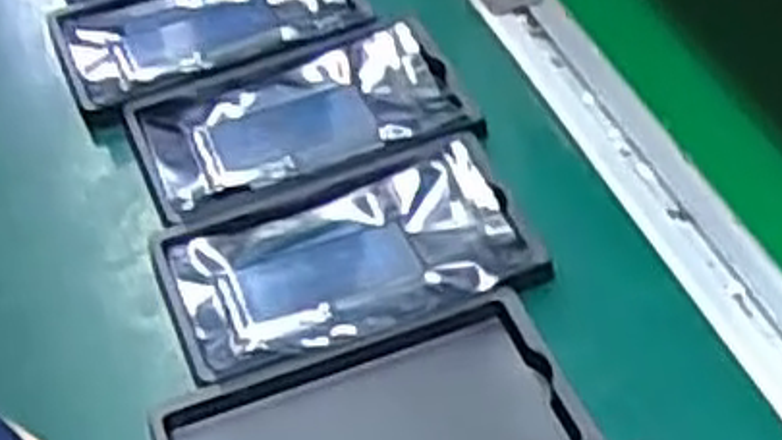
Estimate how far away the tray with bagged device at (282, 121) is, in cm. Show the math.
Opposite edges: (142, 169), (449, 69)
Physical span ≈ 16.0 cm
Apparent span = √((449 - 142)² + (169 - 69)²) = 323 px
Focal length ≈ 1320 px
Distance from the camera = focal length × physical span / apparent span = 1320 × 16.0 / 323 = 65.4 cm
